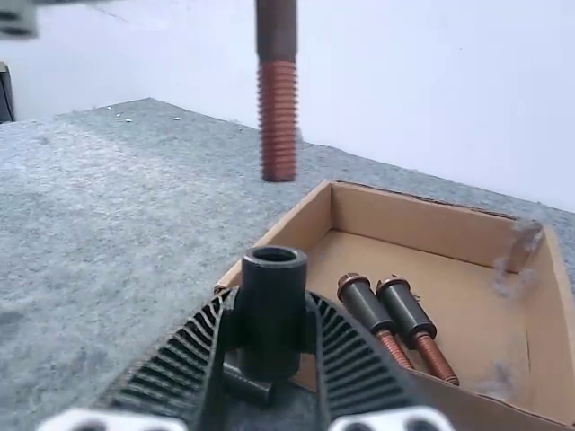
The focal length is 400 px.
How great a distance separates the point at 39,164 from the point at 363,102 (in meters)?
0.375

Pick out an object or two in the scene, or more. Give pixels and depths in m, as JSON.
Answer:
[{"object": "upright black sleeve", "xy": [272, 302], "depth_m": 0.114}, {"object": "loose black sleeve", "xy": [247, 388], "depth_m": 0.190}]

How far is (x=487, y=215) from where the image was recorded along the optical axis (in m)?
0.287

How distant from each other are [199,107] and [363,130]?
0.960 feet

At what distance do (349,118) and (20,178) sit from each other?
37.2 centimetres

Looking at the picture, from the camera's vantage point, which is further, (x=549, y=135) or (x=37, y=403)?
(x=549, y=135)

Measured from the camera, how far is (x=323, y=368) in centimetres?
9.2

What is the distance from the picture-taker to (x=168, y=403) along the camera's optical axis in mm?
81

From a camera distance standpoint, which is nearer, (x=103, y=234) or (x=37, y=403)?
(x=37, y=403)

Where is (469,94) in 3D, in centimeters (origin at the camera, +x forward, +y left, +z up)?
(42.9, -18.3, 12.8)

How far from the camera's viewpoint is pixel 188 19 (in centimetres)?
60.1

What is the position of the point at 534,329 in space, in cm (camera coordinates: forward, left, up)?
(23.4, -13.7, -6.6)

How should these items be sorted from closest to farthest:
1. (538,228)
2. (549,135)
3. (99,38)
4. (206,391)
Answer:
(206,391) → (538,228) → (549,135) → (99,38)

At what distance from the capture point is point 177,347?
98 millimetres

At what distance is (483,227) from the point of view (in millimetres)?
290

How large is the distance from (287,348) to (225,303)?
0.022 metres

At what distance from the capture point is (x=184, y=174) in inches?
17.06

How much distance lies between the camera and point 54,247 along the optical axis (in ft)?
0.995
